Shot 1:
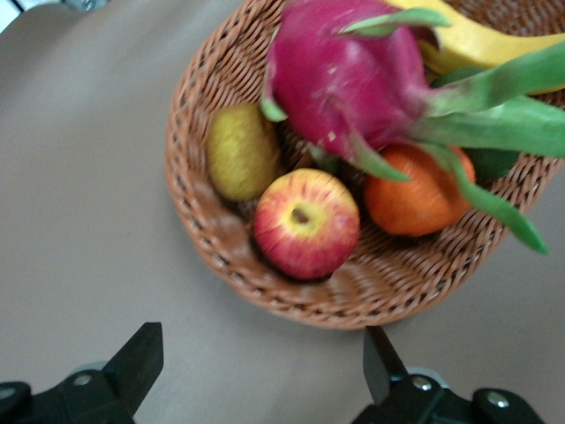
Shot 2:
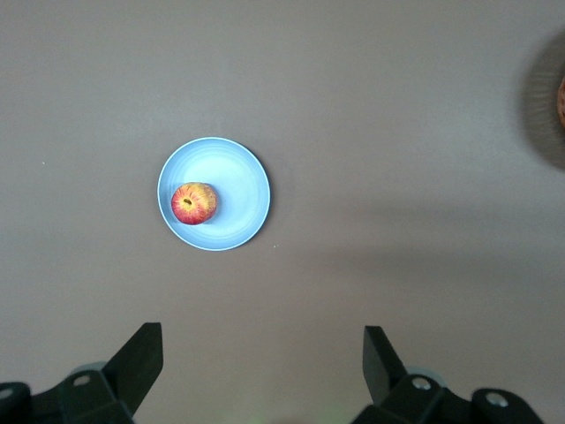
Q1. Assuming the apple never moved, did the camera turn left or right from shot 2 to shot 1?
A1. left

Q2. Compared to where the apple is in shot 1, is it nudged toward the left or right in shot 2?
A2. left

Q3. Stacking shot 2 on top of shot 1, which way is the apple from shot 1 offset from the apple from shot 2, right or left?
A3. right

